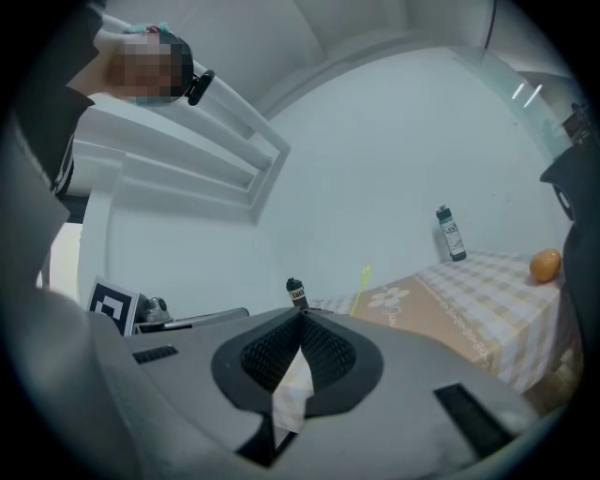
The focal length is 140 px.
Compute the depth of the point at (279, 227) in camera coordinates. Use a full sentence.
In this image, the depth of the point at (279, 227) is roughly 39.9 inches.
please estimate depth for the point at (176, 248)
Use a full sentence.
The estimated depth of the point at (176, 248) from the camera is 23.6 inches.
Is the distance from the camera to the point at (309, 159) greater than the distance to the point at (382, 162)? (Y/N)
Y
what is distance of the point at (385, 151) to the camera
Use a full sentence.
The point at (385, 151) has a depth from the camera of 27.4 inches.
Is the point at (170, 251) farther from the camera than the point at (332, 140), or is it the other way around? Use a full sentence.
Measured from the camera, the farther of the point at (170, 251) and the point at (332, 140) is the point at (332, 140).
